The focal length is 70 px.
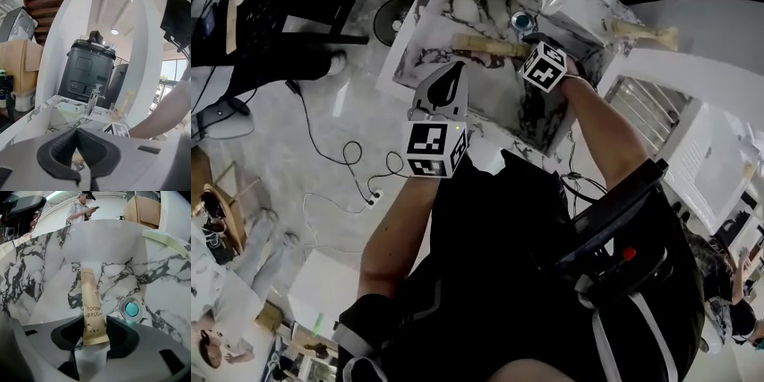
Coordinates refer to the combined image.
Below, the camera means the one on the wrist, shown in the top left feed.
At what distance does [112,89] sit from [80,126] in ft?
2.88

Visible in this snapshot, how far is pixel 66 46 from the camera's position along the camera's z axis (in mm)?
825

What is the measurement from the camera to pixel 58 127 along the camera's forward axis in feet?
1.08

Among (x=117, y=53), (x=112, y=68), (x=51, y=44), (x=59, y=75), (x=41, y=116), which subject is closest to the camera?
(x=41, y=116)

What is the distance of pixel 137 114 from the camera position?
53.9cm

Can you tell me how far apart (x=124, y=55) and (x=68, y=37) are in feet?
20.59

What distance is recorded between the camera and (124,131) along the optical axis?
0.22 m

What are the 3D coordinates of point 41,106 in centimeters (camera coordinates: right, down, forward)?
(-20.5, 4.3, 20.7)

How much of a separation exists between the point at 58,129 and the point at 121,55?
6.94m

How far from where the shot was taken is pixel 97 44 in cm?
57.6

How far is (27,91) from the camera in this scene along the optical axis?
0.46 m

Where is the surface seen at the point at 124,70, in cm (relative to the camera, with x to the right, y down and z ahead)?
(40.1, -33.4, 93.0)

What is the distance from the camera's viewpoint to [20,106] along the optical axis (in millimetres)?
566

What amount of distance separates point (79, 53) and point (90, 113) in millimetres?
595

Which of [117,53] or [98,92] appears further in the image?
[117,53]

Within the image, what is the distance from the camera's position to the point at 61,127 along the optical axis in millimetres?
335

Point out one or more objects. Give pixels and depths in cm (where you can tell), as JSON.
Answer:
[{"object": "pale green soap dish", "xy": [67, 108], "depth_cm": 32.5}, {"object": "clear cup", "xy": [114, 110]}, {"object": "faucet", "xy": [94, 99], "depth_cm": 36.2}]

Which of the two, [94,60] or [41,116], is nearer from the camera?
[41,116]
